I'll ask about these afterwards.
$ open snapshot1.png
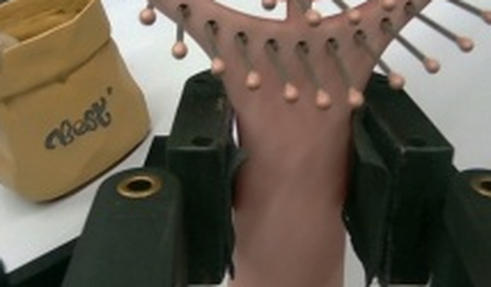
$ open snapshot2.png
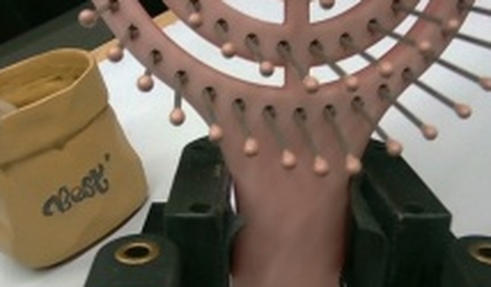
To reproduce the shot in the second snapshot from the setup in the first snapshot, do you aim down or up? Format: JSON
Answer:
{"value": "up"}
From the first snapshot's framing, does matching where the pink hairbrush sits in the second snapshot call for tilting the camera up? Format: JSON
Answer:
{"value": "yes"}
